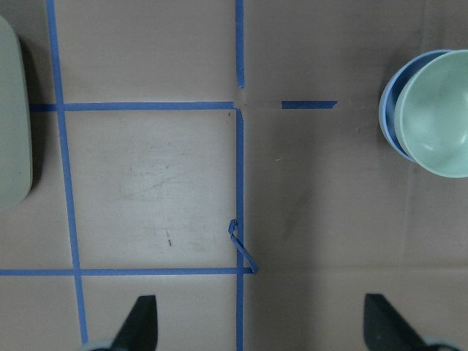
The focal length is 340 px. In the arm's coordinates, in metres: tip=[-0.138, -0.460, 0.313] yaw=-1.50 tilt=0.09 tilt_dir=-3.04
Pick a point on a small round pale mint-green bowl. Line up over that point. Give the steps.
Small round pale mint-green bowl: at (431, 110)
Spot straight below the gripper: (244, 174)
Error right in the picture ≈ 0.249 m
Error up in the picture ≈ 0.086 m
Picture right, in the arm's axes = (cos(yaw), sin(yaw)) = (cos(-1.50), sin(-1.50)) = (0.071, -0.997)
Picture up, in the arm's axes = (-sin(yaw), cos(yaw)) = (0.997, 0.071)
Move = error right × picture right + error up × picture up = 0.249 × (0.071, -0.997) + 0.086 × (0.997, 0.071) = (0.103, -0.242) m
Goal = tip + move = (-0.138, -0.460) + (0.103, -0.242) = (-0.035, -0.702) m
Length of the move = √(0.103² + (-0.242)²) = 0.263 m
Lined up before moving (within 0.02 m)? 0.263 ≥ 0.02, so no
